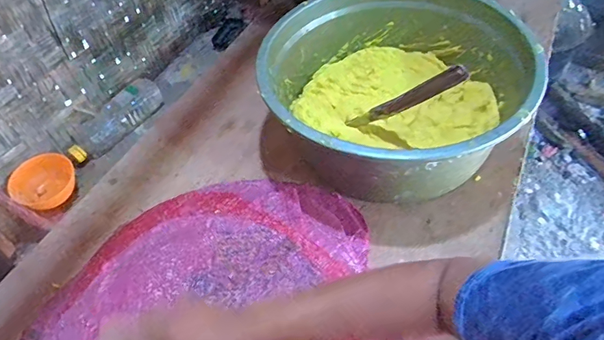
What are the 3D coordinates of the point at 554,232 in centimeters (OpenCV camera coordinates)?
(97.0, 23.6, 174.2)

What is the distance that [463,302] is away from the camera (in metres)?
0.394

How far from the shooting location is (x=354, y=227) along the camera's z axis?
0.686 metres

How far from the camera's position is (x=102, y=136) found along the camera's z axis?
914 millimetres

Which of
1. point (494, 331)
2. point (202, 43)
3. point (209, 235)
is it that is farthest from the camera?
point (202, 43)

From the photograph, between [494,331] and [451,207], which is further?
[451,207]

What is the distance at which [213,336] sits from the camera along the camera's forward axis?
0.495 meters

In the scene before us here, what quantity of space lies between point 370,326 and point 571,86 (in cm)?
203.4

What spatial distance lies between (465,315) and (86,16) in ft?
2.792

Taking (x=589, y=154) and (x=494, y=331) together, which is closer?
(x=494, y=331)

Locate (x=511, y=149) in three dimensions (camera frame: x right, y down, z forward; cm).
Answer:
(35.6, -3.5, 75.8)

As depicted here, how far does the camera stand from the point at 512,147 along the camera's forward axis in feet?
2.489

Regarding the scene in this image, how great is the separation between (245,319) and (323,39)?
547 mm

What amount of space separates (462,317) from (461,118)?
428mm

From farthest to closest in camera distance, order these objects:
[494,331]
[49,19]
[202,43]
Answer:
[202,43]
[49,19]
[494,331]

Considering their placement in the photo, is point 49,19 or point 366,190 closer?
point 366,190

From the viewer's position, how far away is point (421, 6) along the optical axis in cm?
80.3

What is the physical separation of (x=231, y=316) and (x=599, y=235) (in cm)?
171.5

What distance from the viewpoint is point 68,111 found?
2.943ft

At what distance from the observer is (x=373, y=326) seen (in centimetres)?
48.0

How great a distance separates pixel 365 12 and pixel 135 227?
21.78 inches

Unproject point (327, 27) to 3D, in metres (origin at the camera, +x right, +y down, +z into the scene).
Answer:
(0.048, -0.270, 0.824)

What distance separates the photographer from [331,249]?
0.650 metres
